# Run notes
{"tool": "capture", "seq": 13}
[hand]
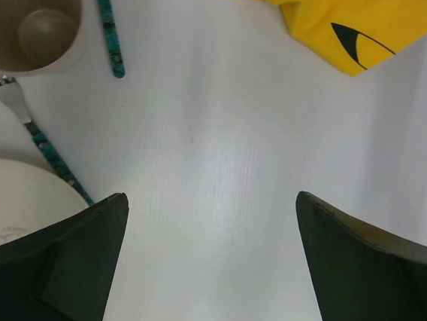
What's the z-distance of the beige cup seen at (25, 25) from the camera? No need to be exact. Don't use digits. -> twenty-seven centimetres
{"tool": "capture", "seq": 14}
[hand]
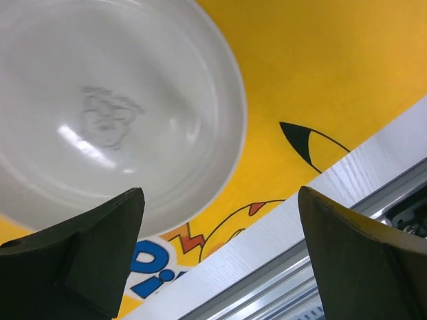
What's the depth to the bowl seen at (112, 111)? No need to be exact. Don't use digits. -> twenty centimetres
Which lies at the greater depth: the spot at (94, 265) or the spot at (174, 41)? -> the spot at (174, 41)
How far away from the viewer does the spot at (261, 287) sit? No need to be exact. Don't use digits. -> thirty-three centimetres
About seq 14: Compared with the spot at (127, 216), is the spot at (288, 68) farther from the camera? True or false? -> true
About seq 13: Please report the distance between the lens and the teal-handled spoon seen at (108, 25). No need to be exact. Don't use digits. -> twenty-nine centimetres
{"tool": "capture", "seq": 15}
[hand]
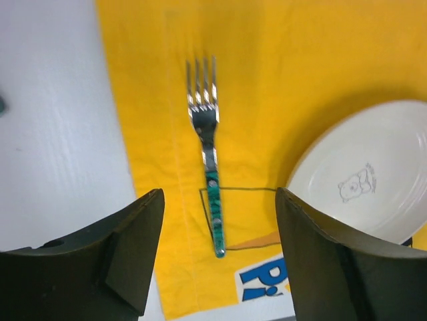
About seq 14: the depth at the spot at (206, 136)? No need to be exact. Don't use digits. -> twenty-one centimetres
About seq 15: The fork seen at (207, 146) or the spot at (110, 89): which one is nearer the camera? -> the spot at (110, 89)
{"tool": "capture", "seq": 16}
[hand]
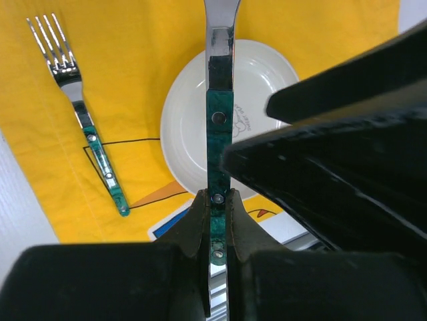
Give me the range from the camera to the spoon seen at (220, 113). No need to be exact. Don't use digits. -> eleven centimetres
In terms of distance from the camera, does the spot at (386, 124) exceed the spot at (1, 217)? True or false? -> false
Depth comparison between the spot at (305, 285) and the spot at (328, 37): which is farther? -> the spot at (328, 37)
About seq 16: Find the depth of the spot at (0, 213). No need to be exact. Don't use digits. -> twenty-six centimetres
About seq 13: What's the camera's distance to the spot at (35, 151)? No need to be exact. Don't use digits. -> thirty centimetres
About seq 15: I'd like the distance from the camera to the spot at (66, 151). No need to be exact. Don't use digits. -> twenty-one centimetres
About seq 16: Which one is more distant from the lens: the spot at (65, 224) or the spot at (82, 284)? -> the spot at (65, 224)
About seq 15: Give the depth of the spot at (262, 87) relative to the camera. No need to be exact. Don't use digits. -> twenty-two centimetres
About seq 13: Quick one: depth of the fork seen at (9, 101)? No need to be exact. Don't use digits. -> twenty-eight centimetres
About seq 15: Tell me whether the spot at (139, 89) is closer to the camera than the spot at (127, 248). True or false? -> false
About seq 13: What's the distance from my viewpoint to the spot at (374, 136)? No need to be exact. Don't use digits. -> forty-two centimetres
